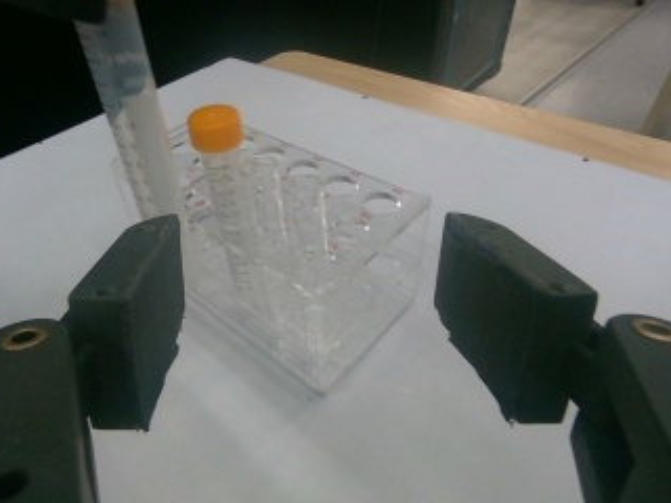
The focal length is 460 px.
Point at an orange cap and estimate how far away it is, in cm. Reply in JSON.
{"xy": [212, 122], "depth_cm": 17.3}
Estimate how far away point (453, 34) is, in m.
1.443
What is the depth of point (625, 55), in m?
2.102
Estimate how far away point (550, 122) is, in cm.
42.5
